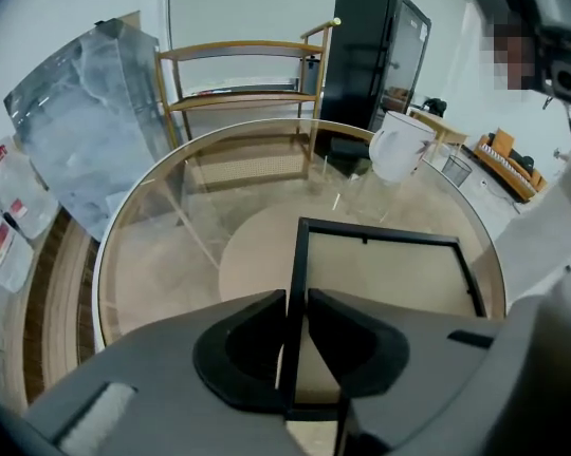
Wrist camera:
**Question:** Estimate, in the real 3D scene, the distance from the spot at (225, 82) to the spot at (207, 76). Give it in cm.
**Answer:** Approximately 13.9 cm.

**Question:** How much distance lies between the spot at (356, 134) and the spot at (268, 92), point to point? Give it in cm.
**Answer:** My estimate is 63.1 cm.

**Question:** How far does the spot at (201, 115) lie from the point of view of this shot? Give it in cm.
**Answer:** The spot at (201, 115) sits about 73.6 cm away.

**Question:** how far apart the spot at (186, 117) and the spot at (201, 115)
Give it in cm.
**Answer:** It comes to 9.5 cm.

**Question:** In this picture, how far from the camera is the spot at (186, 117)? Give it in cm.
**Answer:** About 67.5 cm.

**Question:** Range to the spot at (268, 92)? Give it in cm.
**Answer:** Roughly 66.8 cm from the viewpoint.

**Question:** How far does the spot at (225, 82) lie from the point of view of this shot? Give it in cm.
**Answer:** It's roughly 85.6 cm from the lens.

